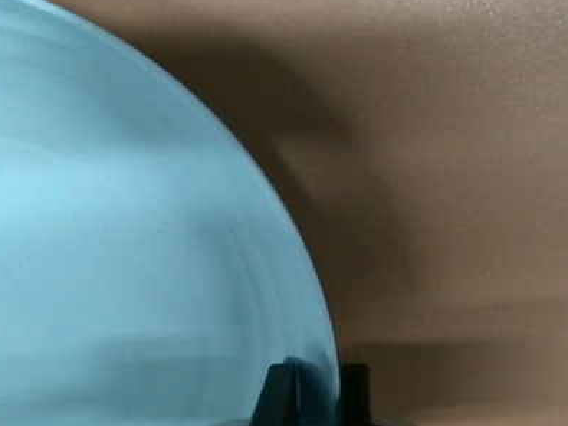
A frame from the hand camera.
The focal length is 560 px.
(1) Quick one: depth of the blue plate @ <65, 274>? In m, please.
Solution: approximately 0.163 metres
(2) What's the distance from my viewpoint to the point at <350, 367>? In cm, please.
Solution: approximately 14.8 centimetres
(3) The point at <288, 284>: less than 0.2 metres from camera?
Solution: yes
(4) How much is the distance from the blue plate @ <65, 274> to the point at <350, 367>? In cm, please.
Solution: approximately 8.3 centimetres
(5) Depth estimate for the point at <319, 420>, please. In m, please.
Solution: approximately 0.138 metres
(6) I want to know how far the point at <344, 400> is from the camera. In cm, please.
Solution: approximately 13.7 centimetres
